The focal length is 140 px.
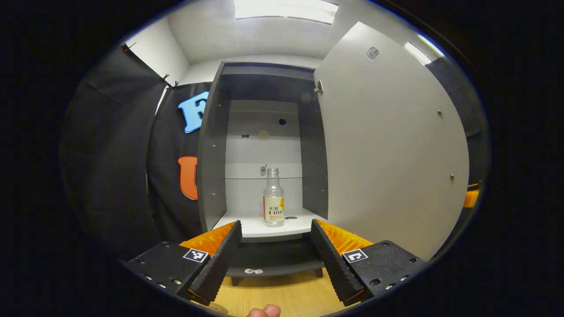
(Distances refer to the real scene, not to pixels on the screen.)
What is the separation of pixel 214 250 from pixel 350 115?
37.4 centimetres

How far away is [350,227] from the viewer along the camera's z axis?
0.28 meters

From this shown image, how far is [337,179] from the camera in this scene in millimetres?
362

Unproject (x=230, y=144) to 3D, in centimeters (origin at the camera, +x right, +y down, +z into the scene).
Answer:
(-23.8, -7.7, 63.7)

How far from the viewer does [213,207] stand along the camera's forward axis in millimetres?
386

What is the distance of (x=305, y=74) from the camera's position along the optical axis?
0.47m

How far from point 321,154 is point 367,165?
0.21 m

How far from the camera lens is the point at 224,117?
1.867ft

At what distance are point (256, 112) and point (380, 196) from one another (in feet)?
2.23

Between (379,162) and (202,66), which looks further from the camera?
(202,66)

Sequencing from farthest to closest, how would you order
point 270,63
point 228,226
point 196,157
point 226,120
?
point 196,157 > point 226,120 > point 270,63 > point 228,226

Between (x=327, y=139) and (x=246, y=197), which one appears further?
(x=246, y=197)

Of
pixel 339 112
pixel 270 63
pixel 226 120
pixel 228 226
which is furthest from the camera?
pixel 226 120

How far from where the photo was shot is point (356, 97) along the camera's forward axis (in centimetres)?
26.9

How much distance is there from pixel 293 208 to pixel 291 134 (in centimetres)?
41.4

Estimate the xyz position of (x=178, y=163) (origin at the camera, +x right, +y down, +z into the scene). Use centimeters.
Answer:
(-66.7, 3.1, 74.7)

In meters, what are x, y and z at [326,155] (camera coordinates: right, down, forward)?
(0.144, -0.013, 0.421)

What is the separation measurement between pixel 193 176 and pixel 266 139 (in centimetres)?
52.9

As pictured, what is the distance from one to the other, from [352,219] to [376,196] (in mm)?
99

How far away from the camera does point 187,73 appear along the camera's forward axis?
1.41 meters

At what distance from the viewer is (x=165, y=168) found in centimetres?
70.4

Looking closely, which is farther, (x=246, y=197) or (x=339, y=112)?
(x=246, y=197)

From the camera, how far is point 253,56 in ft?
5.13
